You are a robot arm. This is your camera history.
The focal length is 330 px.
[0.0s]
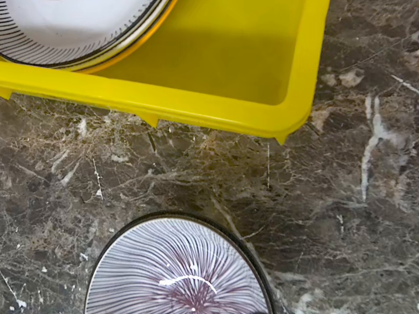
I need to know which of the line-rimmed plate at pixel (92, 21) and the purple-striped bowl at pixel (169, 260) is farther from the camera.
the line-rimmed plate
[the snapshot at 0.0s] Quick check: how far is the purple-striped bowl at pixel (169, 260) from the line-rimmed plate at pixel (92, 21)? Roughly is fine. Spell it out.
nineteen centimetres
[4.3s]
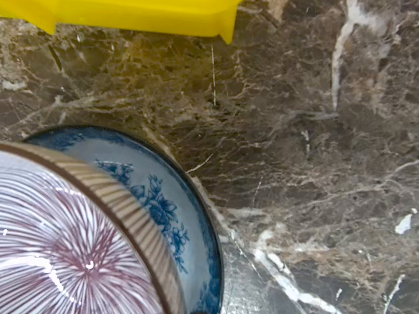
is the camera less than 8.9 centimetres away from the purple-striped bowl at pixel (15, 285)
no
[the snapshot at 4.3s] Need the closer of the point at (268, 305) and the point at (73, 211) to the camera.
the point at (73, 211)
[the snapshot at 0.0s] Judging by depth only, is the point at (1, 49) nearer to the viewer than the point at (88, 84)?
no
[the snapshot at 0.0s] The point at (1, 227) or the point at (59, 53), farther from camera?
the point at (1, 227)
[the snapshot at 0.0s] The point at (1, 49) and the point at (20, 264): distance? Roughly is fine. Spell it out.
seventeen centimetres
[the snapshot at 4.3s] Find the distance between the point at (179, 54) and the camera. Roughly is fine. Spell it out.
nineteen centimetres
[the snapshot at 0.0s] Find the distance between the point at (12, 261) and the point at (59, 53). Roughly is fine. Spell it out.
eighteen centimetres
